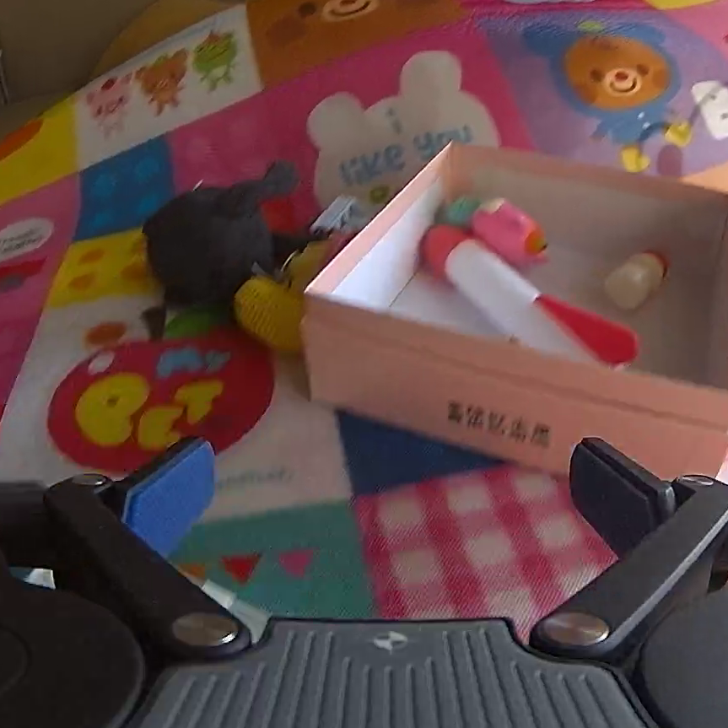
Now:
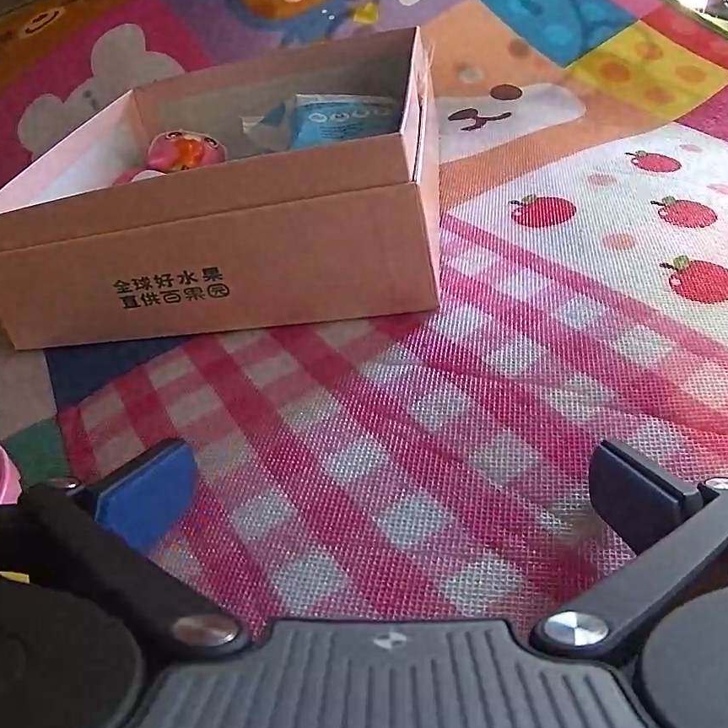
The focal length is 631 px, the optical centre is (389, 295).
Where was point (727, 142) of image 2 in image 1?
out of view
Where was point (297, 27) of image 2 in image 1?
[613, 122]
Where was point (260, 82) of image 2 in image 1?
[579, 190]
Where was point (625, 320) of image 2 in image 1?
out of view
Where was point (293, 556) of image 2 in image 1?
hidden
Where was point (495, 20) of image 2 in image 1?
out of view
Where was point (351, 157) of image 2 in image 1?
[694, 406]
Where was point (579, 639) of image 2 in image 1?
on the gripper
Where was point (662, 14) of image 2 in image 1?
out of view
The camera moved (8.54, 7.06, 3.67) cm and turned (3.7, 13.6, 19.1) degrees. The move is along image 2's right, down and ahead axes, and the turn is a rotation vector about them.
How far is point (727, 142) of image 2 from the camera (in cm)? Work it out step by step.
Same point in image 1: out of view, so can't triangulate
Estimated depth ≈ 33.9 cm
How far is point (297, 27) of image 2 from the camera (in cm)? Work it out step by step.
Same point in image 1: (613, 122)
Lens distortion: too large to triangulate
Estimated depth ≈ 44.9 cm
